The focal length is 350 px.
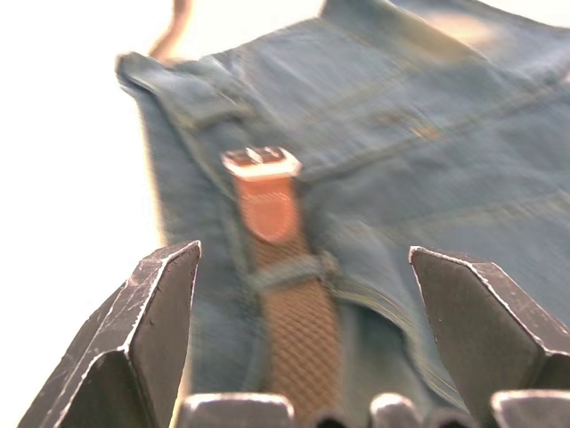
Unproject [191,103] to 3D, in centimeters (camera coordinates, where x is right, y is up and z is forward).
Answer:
(-7.5, 8.6, 27.8)

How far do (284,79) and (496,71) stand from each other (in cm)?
20.6

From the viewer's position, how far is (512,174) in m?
0.242

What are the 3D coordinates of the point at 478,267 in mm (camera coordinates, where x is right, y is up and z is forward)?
(43, -12, 78)

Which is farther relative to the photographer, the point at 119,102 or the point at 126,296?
the point at 119,102

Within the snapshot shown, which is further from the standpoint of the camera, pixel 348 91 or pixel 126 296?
pixel 348 91

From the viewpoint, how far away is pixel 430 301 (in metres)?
0.097

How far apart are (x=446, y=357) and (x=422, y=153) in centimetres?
19.0

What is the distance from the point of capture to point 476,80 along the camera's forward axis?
322 millimetres

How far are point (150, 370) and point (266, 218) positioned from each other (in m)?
0.142

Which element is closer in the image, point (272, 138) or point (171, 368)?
point (171, 368)

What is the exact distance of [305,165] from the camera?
245mm

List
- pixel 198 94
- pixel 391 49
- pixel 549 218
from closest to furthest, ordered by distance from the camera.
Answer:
1. pixel 549 218
2. pixel 198 94
3. pixel 391 49

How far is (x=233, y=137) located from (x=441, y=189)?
5.89 inches

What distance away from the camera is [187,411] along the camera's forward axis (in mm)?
53

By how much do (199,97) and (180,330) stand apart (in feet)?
0.787

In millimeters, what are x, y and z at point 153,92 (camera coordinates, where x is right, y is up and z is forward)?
(-111, 101, 293)

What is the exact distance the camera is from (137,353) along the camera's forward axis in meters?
0.061

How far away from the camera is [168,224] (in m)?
0.221

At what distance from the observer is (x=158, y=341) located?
0.069 m

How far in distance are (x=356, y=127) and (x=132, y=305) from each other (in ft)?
0.793

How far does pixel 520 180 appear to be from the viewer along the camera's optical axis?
240mm

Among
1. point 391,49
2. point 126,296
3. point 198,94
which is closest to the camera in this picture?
point 126,296
